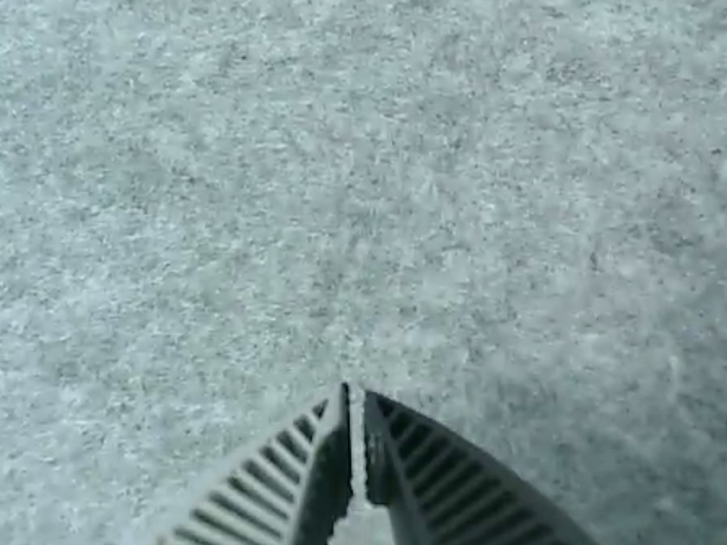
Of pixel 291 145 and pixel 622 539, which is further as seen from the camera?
pixel 291 145

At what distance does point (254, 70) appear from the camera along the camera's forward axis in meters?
0.228

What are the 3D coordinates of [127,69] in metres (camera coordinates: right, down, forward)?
(-0.073, -0.063, 0.235)

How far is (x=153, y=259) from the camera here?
20.6 cm

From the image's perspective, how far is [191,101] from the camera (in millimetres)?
226

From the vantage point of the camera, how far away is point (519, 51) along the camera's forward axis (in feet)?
0.713

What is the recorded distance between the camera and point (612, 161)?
19.8cm

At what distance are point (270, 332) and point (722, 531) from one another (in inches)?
4.61

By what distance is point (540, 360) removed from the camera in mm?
180

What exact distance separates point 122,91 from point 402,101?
0.283 feet

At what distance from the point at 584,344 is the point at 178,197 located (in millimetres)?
119

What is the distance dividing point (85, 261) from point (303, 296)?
0.207 ft

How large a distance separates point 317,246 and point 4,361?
0.088 meters

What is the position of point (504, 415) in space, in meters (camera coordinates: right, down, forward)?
(0.034, 0.035, 0.175)

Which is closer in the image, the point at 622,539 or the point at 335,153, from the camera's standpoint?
the point at 622,539

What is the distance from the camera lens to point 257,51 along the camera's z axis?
0.230m

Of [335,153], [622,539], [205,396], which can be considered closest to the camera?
[622,539]

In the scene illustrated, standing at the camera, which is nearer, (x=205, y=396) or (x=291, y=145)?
(x=205, y=396)

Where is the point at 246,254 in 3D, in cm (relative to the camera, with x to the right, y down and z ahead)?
(-3.2, -0.5, 20.3)

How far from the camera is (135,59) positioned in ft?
0.774

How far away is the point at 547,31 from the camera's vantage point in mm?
219

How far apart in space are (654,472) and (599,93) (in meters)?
0.106

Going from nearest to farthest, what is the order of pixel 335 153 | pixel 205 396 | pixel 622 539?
pixel 622 539 < pixel 205 396 < pixel 335 153
